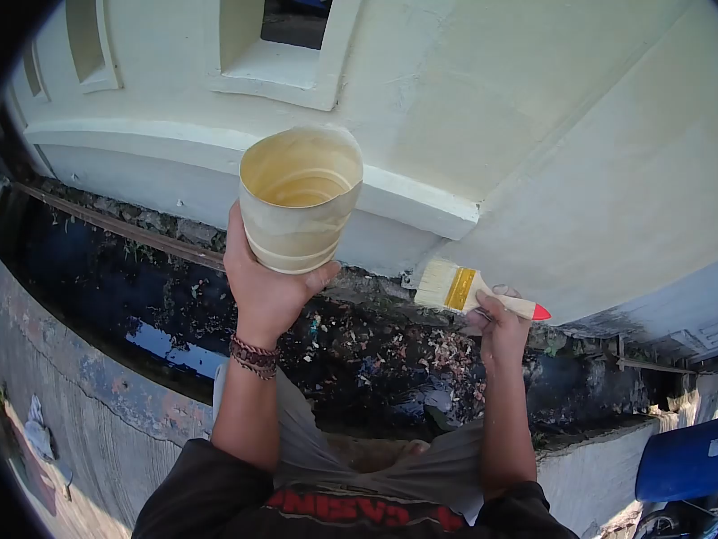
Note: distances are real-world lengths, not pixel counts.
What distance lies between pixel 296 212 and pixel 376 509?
0.928 ft

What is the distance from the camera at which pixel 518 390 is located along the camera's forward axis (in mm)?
292

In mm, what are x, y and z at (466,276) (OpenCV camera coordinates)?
(152, 10, 371)

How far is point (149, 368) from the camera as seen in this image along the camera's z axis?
0.588 m

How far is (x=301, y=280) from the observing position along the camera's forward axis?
0.234 meters

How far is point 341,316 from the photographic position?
1014 mm

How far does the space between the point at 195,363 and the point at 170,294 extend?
271mm

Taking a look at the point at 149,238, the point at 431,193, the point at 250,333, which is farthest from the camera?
the point at 149,238

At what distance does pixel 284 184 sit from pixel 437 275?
9.87 inches

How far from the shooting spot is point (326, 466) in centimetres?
35.0

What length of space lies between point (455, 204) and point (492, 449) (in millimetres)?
392

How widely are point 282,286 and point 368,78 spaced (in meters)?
0.267

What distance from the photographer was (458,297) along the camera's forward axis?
0.368m

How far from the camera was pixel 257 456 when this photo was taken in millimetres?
236

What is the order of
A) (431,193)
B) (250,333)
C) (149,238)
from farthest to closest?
(149,238) > (431,193) > (250,333)

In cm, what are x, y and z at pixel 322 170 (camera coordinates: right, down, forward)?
(-3.3, -8.6, 23.2)

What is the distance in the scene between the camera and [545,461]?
2.133 ft

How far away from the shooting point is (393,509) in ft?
0.691

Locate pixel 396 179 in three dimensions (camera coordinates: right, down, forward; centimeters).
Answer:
(5.8, -14.4, 42.6)

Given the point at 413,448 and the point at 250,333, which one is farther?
the point at 413,448

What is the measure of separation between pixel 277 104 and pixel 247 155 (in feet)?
0.808
